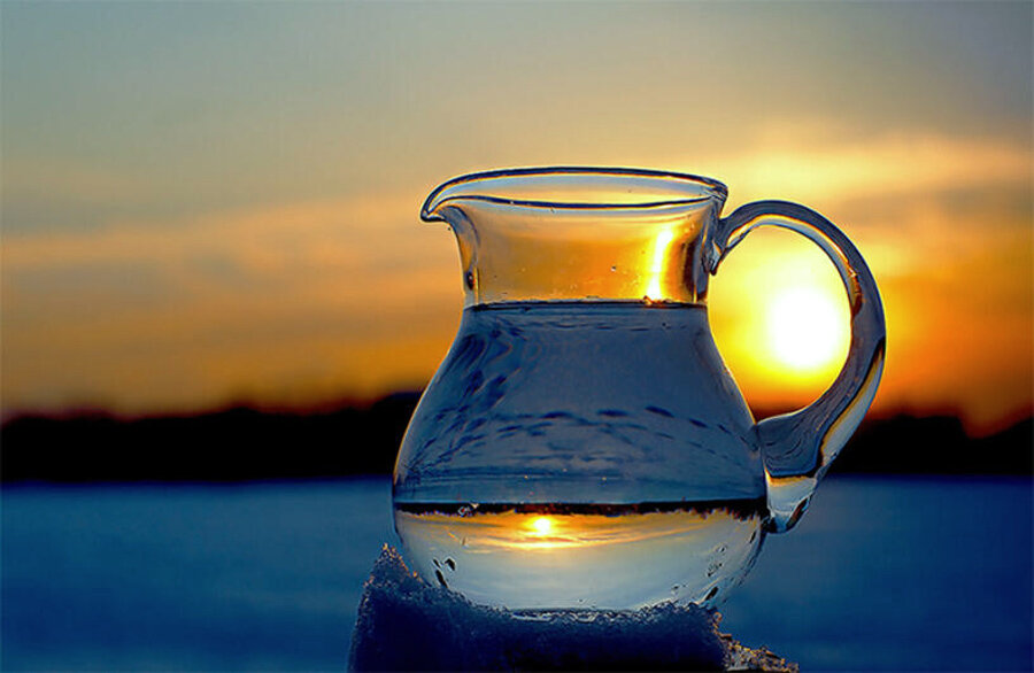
**Question:** Between the pitcher handle @ (853,385) and the pitcher rim @ (492,175), how far is it? (Unit: millimetres)
**Answer:** 147 millimetres

**Question:** Estimate the actual length of the pitcher handle. (Unit: millimetres)
**Answer:** 111 millimetres

**Question:** What width must the gripper clear to close on the pitcher handle? (Unit: millimetres)
**Answer:** 67 millimetres

**Question:** Sanity check: how long is the pitcher rim really? (Unit: millimetres)
**Answer:** 106 millimetres

**Question:** the depth at the pitcher rim? (Unit: millimetres)
**Answer:** 656 millimetres

**Question:** Does the glass pitcher @ (610,395) surpass 300 millimetres in width? (Y/N)
**Answer:** N

